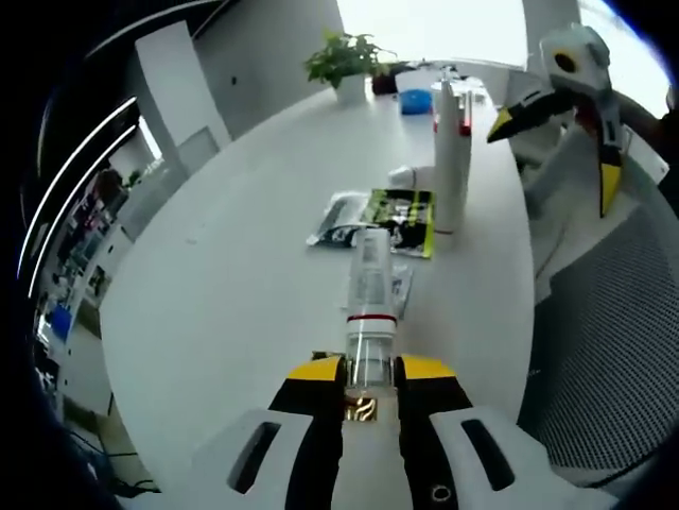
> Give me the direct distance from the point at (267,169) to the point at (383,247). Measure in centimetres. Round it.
47 centimetres
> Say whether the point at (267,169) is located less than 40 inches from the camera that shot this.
Yep.
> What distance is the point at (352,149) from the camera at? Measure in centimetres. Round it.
45 centimetres, roughly.
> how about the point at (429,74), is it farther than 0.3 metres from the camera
Yep.
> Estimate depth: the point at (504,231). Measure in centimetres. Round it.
Close to 24 centimetres.
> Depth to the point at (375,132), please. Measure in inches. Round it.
The depth is 20 inches.
